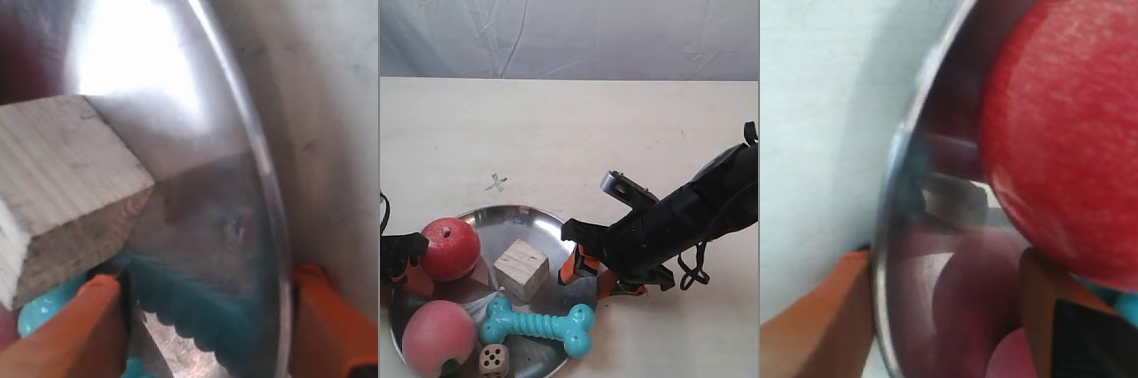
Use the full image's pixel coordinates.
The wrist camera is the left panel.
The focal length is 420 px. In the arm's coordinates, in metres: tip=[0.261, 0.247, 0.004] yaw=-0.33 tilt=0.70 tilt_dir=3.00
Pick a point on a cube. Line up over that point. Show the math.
Cube: at (35, 194)
Going straight down, the gripper lands at: (240, 270)
Gap right in the image ≈ -0.056 m
Gap up in the image ≈ 0.020 m
Image right, in the arm's axes = (cos(yaw), sin(yaw)) = (cos(-0.33), sin(-0.33)) = (0.946, -0.324)
Image up, in the arm's axes = (-sin(yaw), cos(yaw)) = (0.324, 0.946)
Move = gap right * image right + gap up * image up = -0.056 * (0.946, -0.324) + 0.020 * (0.324, 0.946) = (-0.046, 0.037) m
Goal = tip + move = (0.261, 0.247) + (-0.046, 0.037) = (0.215, 0.284) m
Distance to move = sqrt((-0.046)^2 + 0.037^2) = 0.059 m
Lined up to begin with (within 0.02 m)? 0.059 >= 0.02, so no
